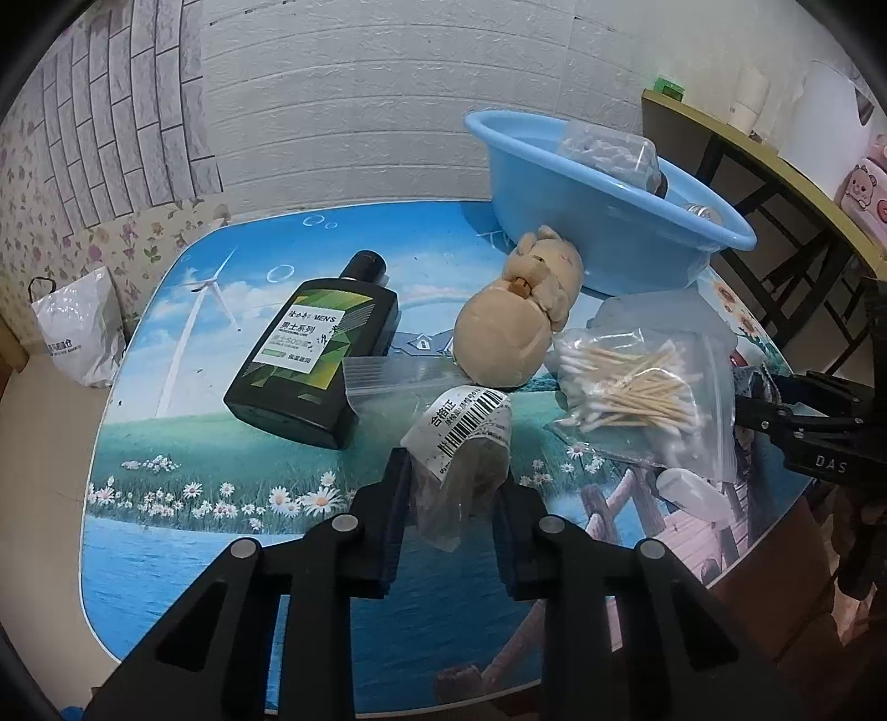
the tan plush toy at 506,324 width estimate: 3.7 cm.
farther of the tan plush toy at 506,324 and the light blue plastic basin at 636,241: The light blue plastic basin.
